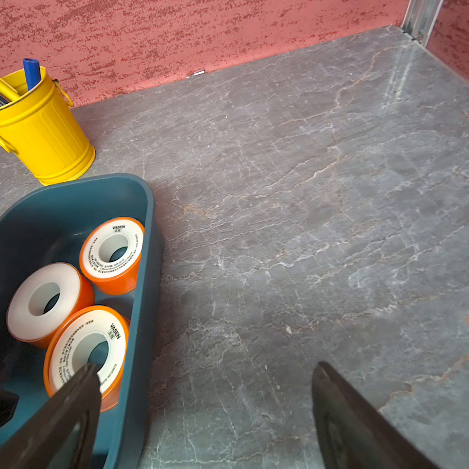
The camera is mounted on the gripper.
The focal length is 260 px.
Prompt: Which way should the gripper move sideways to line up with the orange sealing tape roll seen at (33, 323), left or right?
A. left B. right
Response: A

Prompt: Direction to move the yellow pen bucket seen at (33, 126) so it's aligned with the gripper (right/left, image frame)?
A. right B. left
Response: A

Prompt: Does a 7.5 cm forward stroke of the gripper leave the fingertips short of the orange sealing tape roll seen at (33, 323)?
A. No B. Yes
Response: B

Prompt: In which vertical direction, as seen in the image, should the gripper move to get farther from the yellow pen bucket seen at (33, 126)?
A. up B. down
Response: B

